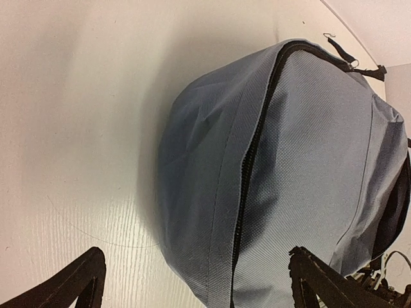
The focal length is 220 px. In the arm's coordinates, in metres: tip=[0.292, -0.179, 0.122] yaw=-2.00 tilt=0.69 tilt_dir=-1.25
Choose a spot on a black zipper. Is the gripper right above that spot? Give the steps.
Black zipper: at (253, 155)
Going straight down, the gripper lands at: (134, 204)
Error right in the image ≈ 0.035 m
Error up in the image ≈ 0.049 m
Image right, in the arm's axes = (cos(yaw), sin(yaw)) = (cos(-2.00), sin(-2.00)) = (-0.416, -0.909)
Image up, in the arm's axes = (-sin(yaw), cos(yaw)) = (0.909, -0.416)
Move = error right · image right + error up · image up = 0.035 · (-0.416, -0.909) + 0.049 · (0.909, -0.416) = (0.030, -0.052) m
New position = tip + move = (0.292, -0.179) + (0.030, -0.052) = (0.322, -0.231) m
Length of the move = √(0.030² + (-0.052)²) = 0.060 m
Lined up (within 0.02 m)? 0.060 ≥ 0.02, so no
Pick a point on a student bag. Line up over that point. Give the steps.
Student bag: at (301, 141)
Going straight down, the gripper lands at: (134, 204)
Error right in the image ≈ 0.067 m
Error up in the image ≈ 0.056 m
Image right, in the arm's axes = (cos(yaw), sin(yaw)) = (cos(-2.00), sin(-2.00)) = (-0.416, -0.909)
Image up, in the arm's axes = (-sin(yaw), cos(yaw)) = (0.909, -0.416)
Move = error right · image right + error up · image up = 0.067 · (-0.416, -0.909) + 0.056 · (0.909, -0.416) = (0.023, -0.084) m
New position = tip + move = (0.292, -0.179) + (0.023, -0.084) = (0.315, -0.263) m
Length of the move = √(0.023² + (-0.084)²) = 0.087 m
Lined up before the move (within 0.02 m)? 0.087 ≥ 0.02, so no
